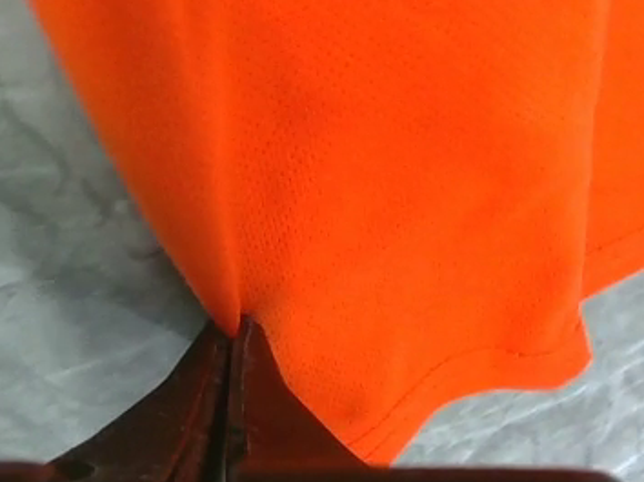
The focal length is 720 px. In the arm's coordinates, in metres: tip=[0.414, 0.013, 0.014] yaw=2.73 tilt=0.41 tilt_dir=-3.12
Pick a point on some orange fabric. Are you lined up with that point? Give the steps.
Orange fabric: at (419, 77)
Where the gripper would land: (229, 330)
Gap right in the image ≈ 0.037 m
Gap up in the image ≈ 0.051 m
Image right, in the arm's axes = (cos(yaw), sin(yaw)) = (cos(2.73), sin(2.73)) = (-0.916, 0.400)
Image up, in the arm's axes = (-sin(yaw), cos(yaw)) = (-0.400, -0.916)
Move = gap right × image right + gap up × image up = 0.037 × (-0.916, 0.400) + 0.051 × (-0.400, -0.916) = (-0.054, -0.032) m
New position = tip + move = (0.414, 0.013) + (-0.054, -0.032) = (0.360, -0.019) m
Length of the move = √((-0.054)² + (-0.032)²) = 0.063 m
Lined up (within 0.02 m)? 0.063 ≥ 0.02, so no
